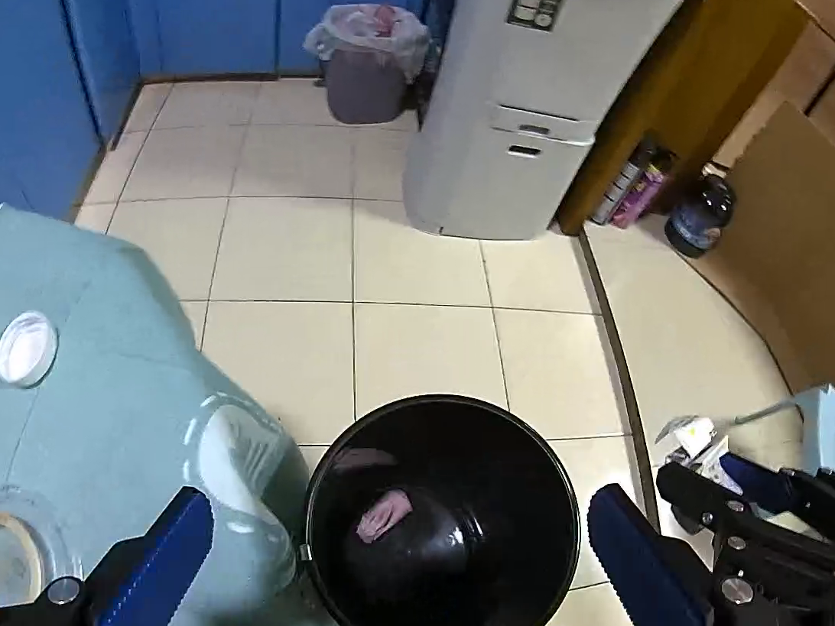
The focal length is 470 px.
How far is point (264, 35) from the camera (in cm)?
109.4
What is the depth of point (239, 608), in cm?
17.1
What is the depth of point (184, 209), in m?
0.99
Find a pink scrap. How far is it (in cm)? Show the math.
Position in the image: (386, 516)
Opposite edges: (358, 537), (406, 495)
Apparent size = sqrt((406 - 358)^2 + (537 - 495)^2) = 64 px
Real size: about 7.8 cm
Distance from the camera = focal length * real size / apparent size = 470 * 7.8 / 64 = 57.3 cm
